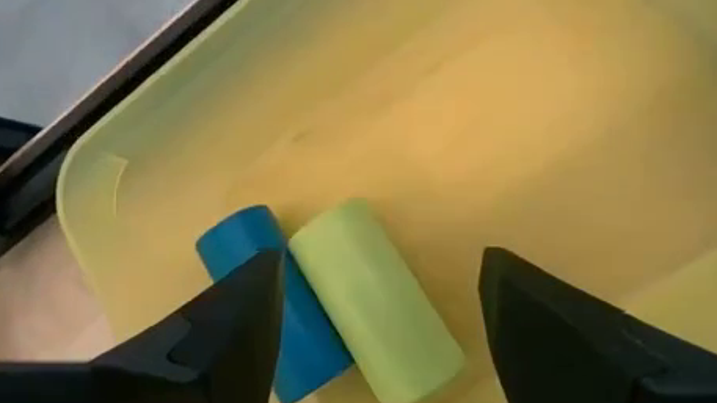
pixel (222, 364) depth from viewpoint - 64 mm.
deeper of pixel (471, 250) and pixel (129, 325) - Pixel (471, 250).
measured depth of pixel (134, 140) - 150 mm.
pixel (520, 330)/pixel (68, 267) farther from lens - Pixel (68, 267).
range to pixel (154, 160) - 162 mm.
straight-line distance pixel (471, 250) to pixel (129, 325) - 107 mm.
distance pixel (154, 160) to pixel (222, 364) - 115 mm.
